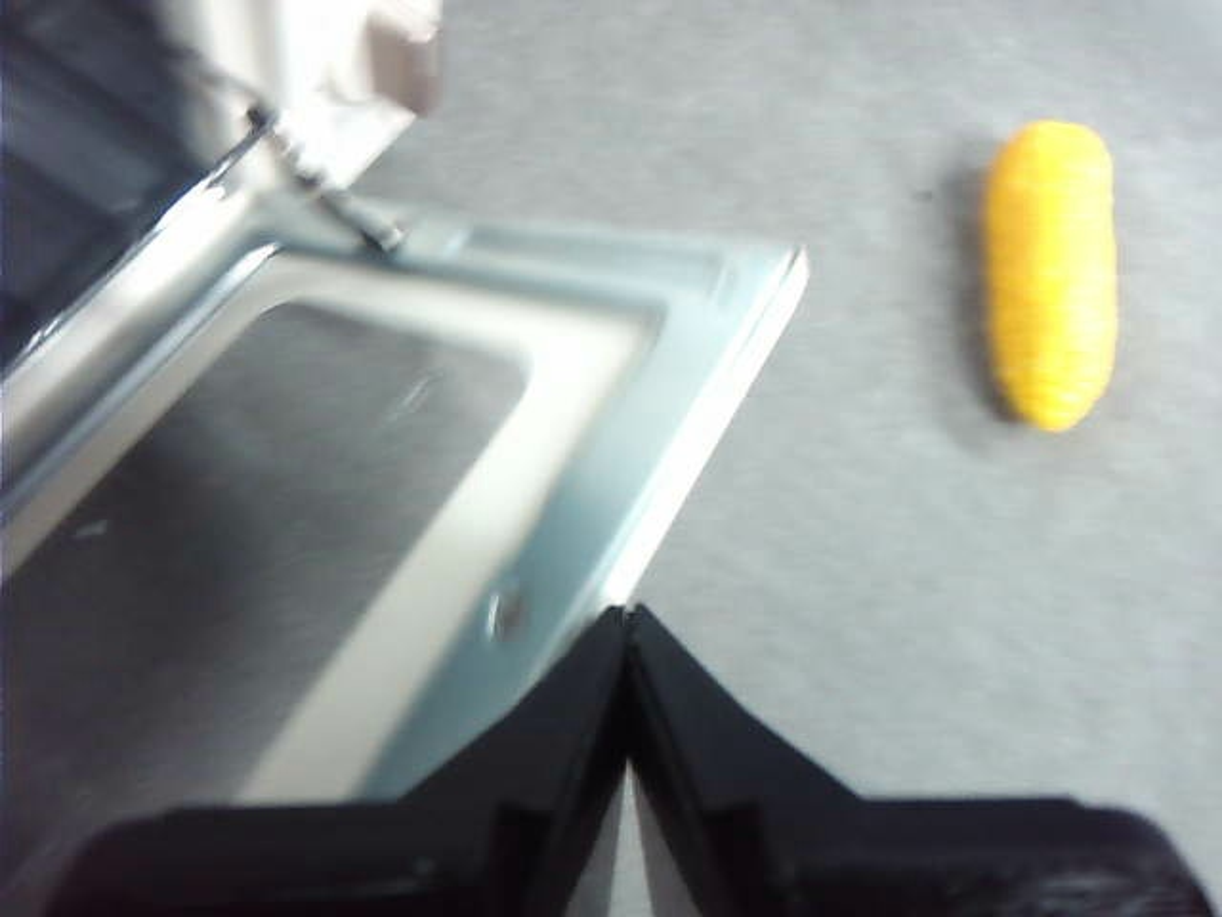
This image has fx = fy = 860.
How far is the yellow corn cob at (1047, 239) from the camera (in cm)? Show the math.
Physical span ≈ 13.0 cm
Endpoints: (1043, 121), (1055, 432)
Apparent span = √((1055 - 1043)² + (432 - 121)²) = 311 px
Depth = focal length × physical span / apparent span = 860 × 13.0 / 311 = 35.9 cm
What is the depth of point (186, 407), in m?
0.262
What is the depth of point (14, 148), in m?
0.230
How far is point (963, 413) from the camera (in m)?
0.338
